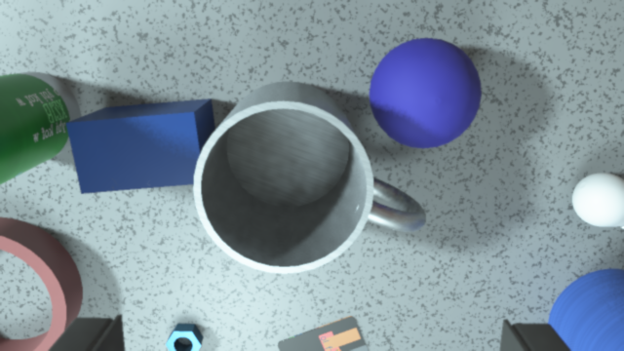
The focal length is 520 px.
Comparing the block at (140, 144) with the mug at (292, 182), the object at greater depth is the mug.
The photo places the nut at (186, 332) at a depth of 326 millimetres.
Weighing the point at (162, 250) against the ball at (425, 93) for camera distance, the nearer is the ball at (425, 93).
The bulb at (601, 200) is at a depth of 289 millimetres.
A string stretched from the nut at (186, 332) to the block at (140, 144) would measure 136 millimetres.
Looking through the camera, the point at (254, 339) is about 340 millimetres away.
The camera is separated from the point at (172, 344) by 328 millimetres.
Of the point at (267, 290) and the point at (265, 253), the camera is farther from the point at (267, 290).
